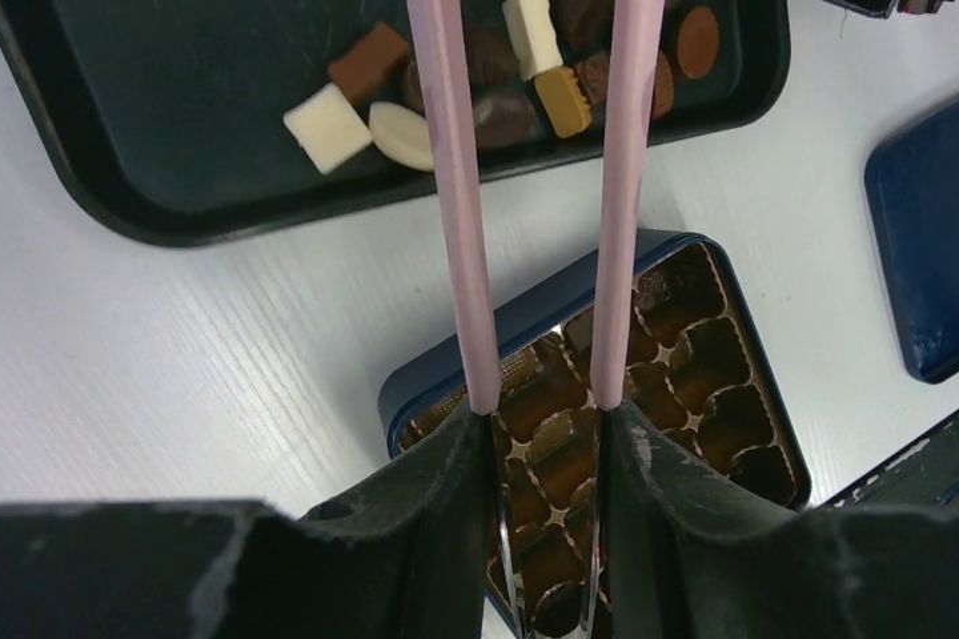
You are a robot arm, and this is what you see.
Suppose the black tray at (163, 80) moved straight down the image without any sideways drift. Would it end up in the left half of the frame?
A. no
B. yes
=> B.
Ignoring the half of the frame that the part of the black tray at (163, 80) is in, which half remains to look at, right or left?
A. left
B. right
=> B.
